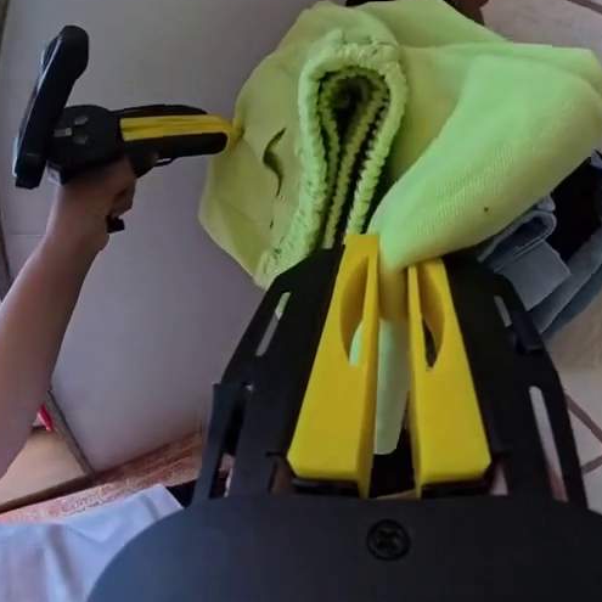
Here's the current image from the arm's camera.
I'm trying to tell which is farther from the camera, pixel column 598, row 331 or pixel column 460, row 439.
pixel column 598, row 331
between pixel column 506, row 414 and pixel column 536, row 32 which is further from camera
pixel column 536, row 32
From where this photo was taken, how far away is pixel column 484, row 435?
5.9 cm
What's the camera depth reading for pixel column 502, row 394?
6.4 cm
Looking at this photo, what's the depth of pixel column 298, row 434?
6.9 cm
